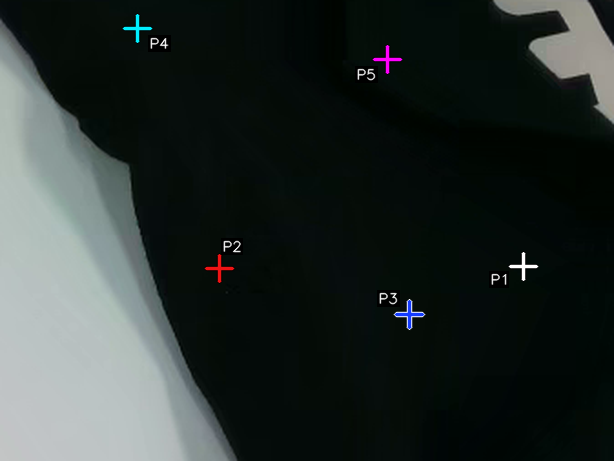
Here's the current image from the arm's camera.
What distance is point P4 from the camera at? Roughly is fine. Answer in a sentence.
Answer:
The estimated depth of point P4 from the camera is 258 mm.
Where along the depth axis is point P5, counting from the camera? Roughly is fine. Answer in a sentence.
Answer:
The distance between the lens and point P5 is 292 mm.
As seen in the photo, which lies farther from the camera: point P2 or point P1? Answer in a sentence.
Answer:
Of point P2 and point P1, the more distant from the viewpoint is point P1.
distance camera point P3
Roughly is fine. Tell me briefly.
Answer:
The camera depth at point P3 is 264 mm.
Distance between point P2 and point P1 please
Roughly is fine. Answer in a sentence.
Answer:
The distance from point P2 to point P1 is 84 mm.
